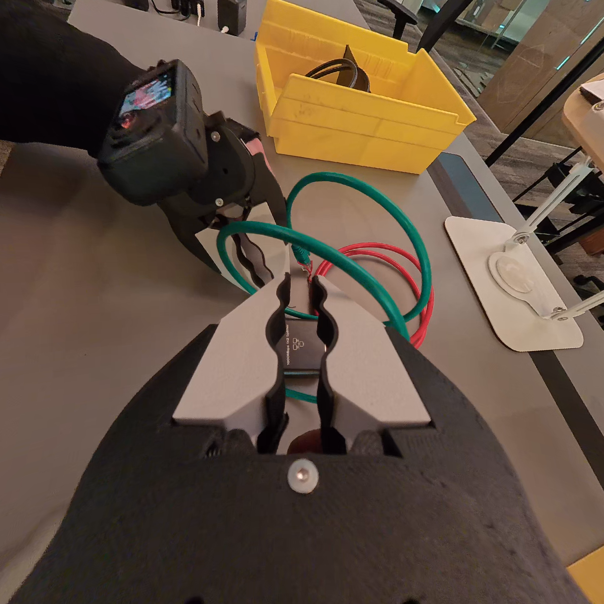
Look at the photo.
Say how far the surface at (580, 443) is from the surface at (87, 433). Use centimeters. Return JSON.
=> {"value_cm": 48.0}
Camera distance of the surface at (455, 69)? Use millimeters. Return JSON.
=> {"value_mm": 3127}
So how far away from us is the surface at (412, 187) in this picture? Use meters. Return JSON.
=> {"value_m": 0.430}
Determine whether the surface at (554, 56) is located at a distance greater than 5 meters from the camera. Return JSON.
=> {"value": false}
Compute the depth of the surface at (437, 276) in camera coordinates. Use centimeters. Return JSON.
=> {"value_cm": 34.7}
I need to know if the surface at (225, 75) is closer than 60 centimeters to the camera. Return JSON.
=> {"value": true}
